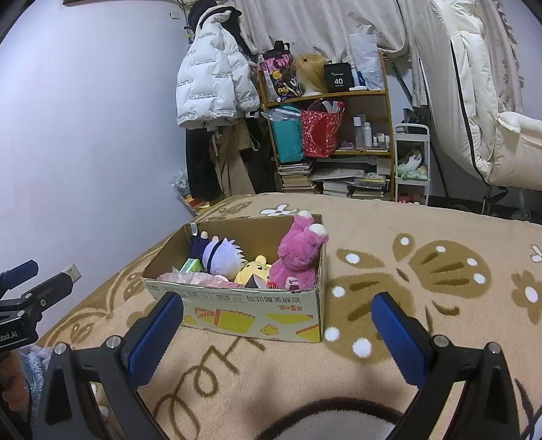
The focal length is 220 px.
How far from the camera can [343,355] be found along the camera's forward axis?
0.230 metres

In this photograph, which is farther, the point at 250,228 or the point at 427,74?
the point at 427,74

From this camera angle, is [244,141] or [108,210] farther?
[244,141]

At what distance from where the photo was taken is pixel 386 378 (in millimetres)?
183

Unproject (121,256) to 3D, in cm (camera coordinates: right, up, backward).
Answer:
(-90.7, -20.8, -111.8)

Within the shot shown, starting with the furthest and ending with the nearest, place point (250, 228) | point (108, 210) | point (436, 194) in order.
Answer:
point (436, 194) → point (108, 210) → point (250, 228)

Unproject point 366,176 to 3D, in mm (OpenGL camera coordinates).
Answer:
(533, 247, -1164)

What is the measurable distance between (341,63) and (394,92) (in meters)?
0.387

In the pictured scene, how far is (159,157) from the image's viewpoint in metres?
1.252

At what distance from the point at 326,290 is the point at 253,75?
1.194 metres

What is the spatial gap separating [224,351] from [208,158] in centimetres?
116.8

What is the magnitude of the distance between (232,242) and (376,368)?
27.9 cm

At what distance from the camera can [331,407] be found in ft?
0.568

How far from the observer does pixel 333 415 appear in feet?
0.539

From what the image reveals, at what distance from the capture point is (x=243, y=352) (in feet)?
0.864

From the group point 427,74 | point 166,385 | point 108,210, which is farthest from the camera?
point 108,210

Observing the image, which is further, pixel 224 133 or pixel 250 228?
pixel 224 133

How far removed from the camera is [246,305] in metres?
0.234

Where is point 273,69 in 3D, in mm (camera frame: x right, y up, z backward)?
(7, 817, -1012)

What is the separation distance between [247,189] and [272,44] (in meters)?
0.988

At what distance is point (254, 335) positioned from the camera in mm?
274

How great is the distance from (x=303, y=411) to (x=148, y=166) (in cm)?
140.1

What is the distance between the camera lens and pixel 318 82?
1.037 m
